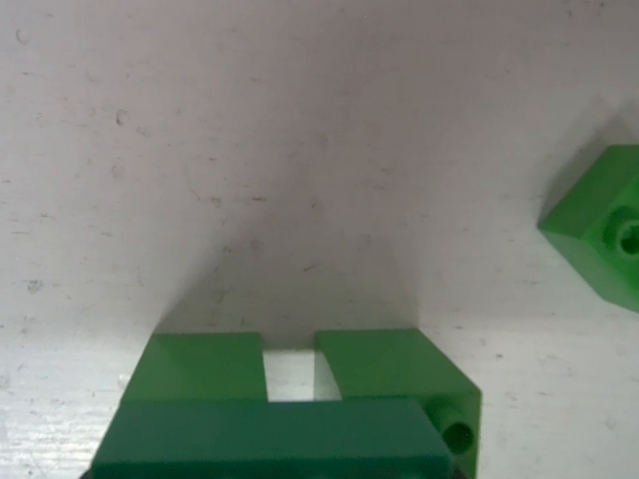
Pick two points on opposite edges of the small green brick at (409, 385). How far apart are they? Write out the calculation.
Physical span: about 4.6 cm
Endpoints: (315, 335), (479, 423)
Span in pixels = sqrt((479 - 315)^2 + (423 - 335)^2) = 186 px
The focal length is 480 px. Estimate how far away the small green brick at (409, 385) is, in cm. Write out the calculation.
Distance = focal length * physical span / span in pixels = 480 * 4.6 / 186 = 11.9 cm
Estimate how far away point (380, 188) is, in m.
0.137
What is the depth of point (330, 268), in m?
0.139
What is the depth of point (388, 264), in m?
0.140
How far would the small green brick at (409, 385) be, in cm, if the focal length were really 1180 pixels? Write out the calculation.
Distance = focal length * physical span / span in pixels = 1180 * 4.6 / 186 = 29.2 cm
